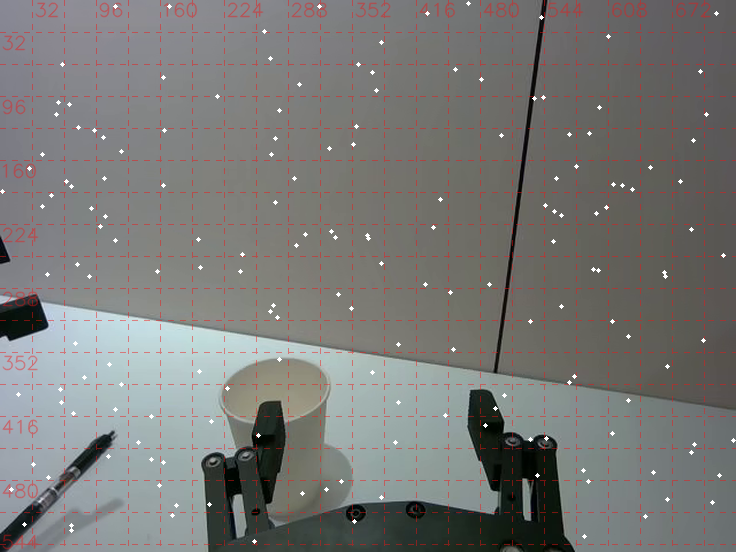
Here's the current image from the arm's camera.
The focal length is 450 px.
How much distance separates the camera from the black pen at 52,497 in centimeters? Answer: approx. 39.7 centimeters
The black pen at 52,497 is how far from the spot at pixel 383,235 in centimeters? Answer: approx. 41.2 centimeters
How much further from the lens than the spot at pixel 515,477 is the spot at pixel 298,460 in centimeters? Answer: approx. 23.2 centimeters
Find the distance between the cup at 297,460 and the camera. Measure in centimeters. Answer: approx. 36.3 centimeters
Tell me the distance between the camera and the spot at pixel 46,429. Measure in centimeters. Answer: approx. 48.0 centimeters
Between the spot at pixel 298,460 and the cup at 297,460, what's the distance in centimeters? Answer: approx. 0.1 centimeters
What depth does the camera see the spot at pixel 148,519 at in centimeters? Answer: approx. 38.6 centimeters
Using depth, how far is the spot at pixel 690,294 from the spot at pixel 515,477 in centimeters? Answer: approx. 44.5 centimeters
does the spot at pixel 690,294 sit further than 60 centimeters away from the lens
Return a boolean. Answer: false
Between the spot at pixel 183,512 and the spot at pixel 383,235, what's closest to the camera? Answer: the spot at pixel 183,512
